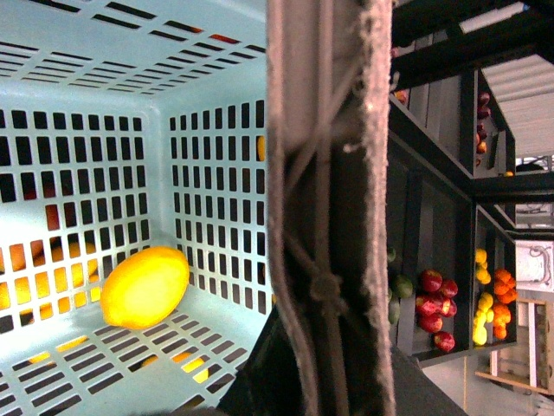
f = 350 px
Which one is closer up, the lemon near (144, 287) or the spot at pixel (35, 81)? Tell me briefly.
The spot at pixel (35, 81) is in front.
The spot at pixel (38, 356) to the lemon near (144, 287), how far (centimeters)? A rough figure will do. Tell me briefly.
The distance is about 9 cm.
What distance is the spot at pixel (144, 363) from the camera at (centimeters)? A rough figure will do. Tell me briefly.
Roughly 26 cm from the viewpoint.
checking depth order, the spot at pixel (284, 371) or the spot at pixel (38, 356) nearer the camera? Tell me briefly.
The spot at pixel (284, 371) is in front.
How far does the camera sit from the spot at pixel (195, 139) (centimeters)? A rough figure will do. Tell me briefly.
Close to 31 cm.
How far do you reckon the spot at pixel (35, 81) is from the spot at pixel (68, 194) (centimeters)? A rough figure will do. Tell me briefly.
approx 9 cm
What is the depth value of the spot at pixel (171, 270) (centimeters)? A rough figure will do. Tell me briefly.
About 31 cm from the camera.
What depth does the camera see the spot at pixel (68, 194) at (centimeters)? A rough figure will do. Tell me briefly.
Around 28 cm.
